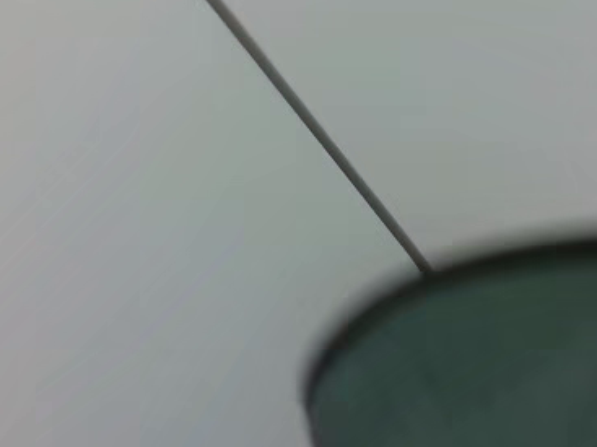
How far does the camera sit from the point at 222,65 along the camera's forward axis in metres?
0.312

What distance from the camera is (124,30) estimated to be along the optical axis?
0.998 feet

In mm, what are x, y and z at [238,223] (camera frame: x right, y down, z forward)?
(-19, 0, 312)

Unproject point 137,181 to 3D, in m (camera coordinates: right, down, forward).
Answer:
(-0.049, -0.013, 0.305)

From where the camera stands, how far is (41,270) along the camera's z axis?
0.299m

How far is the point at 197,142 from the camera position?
1.013 ft

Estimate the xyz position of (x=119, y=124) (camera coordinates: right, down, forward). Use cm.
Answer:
(-5.4, -3.0, 30.4)

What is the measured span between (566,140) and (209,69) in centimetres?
12.4

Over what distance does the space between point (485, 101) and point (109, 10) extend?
12.5 cm

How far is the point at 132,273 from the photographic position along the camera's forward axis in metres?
0.305

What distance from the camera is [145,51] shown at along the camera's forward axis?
306 mm

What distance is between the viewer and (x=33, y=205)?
29.9 cm

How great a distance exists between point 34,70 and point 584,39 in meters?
0.181

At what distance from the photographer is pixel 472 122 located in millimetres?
330

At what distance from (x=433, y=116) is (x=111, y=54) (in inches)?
4.14

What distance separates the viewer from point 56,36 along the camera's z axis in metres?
0.300

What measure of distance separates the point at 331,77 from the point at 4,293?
12.0cm

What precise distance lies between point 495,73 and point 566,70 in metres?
0.026
